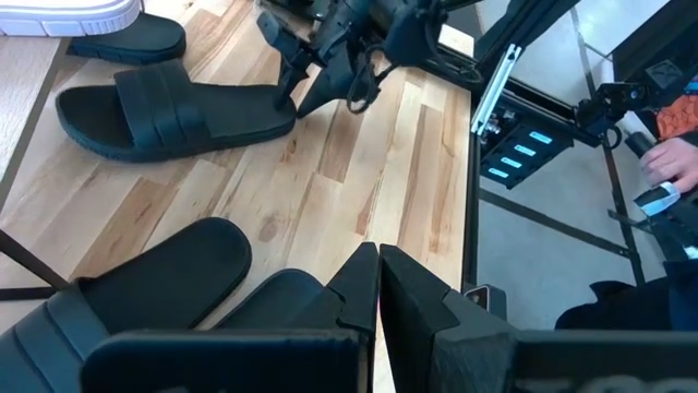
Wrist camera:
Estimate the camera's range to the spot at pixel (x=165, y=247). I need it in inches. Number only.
13.2
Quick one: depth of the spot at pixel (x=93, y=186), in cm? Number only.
37.3
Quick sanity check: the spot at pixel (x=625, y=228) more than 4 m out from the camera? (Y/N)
N
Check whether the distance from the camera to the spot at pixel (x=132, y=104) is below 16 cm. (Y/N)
N
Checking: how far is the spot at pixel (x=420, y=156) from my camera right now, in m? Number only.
0.550
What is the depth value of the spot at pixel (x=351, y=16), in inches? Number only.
15.1
